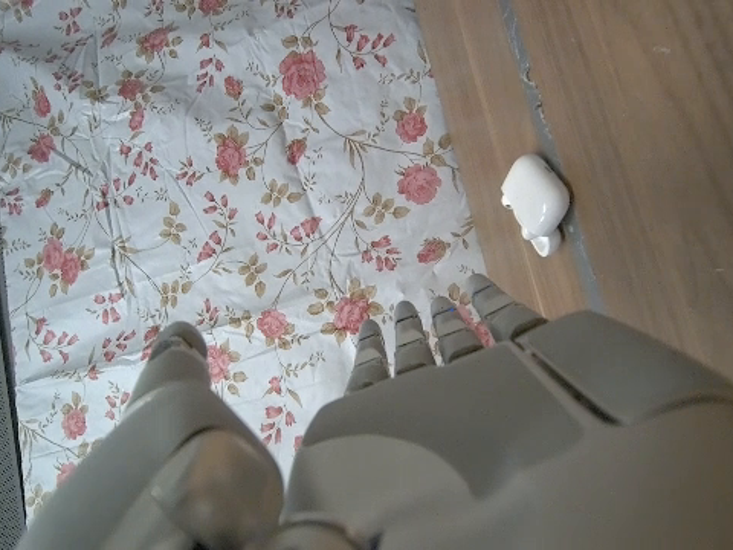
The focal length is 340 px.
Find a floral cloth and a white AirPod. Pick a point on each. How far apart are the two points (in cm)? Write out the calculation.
Floral cloth: pixel (229, 190), depth: about 58.7 cm
White AirPod: pixel (535, 197), depth: about 23.3 cm
Gap in the image plane: about 36.1 cm
Depth gap = 58.7 - 23.3 = 35.4 cm
Distance = sqrt(gap in the image plane^2 + depth gap^2) = sqrt(36.1^2 + 35.4^2) = 50.6 cm
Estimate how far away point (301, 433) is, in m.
0.518
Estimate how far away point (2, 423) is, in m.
1.155
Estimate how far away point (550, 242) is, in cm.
24.1
